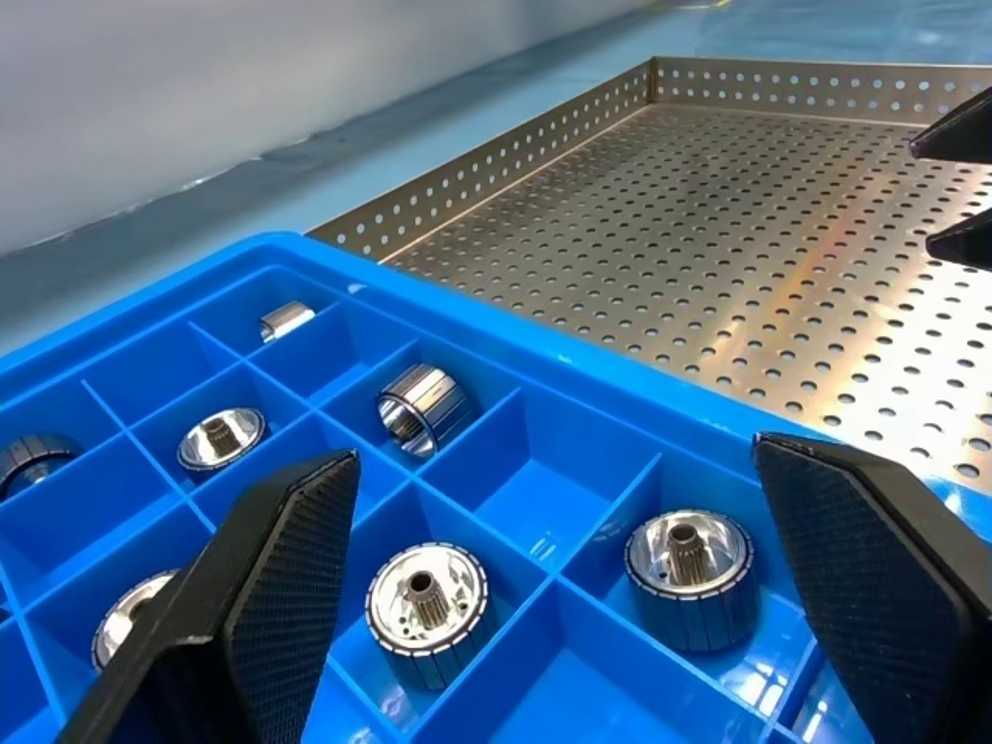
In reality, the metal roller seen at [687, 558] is 3 centimetres wide.
